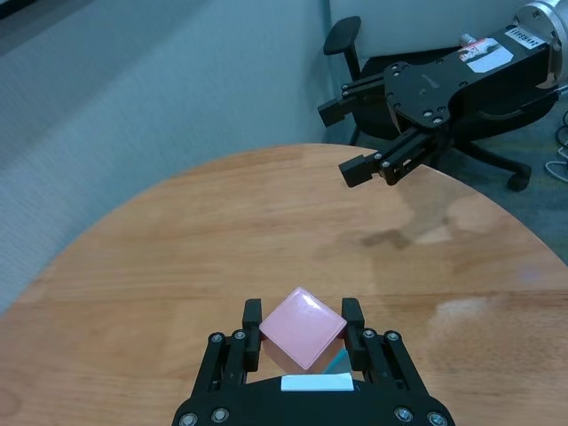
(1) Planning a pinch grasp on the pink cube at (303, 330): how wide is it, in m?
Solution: That'd be about 0.034 metres.
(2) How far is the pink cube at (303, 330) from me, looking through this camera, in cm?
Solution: The pink cube at (303, 330) sits about 15.7 centimetres away.
